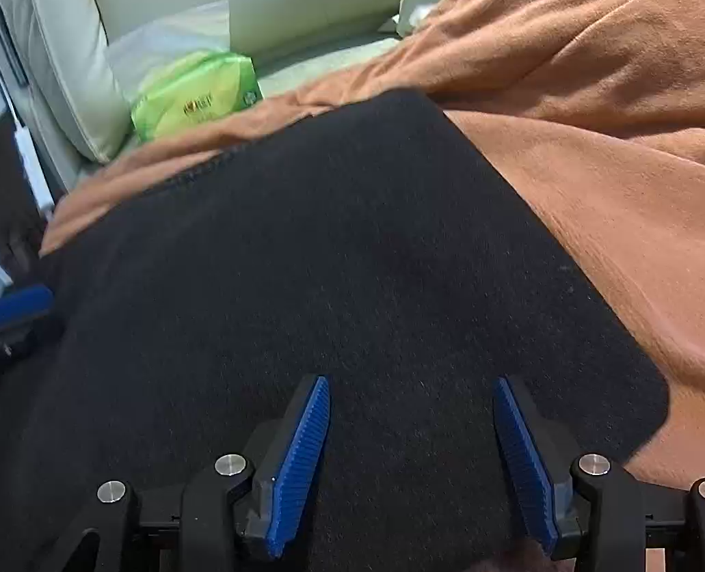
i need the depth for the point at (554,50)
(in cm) Somewhere near 18.7 centimeters.
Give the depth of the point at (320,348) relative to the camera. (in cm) Estimated at 14.5 centimeters.
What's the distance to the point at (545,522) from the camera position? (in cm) Roughly 6.6 centimeters from the viewpoint.
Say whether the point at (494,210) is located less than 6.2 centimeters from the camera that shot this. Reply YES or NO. NO
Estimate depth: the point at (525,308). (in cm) Maybe 13.1 centimeters.
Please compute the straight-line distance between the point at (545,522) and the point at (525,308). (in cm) I get 7.8 centimeters.
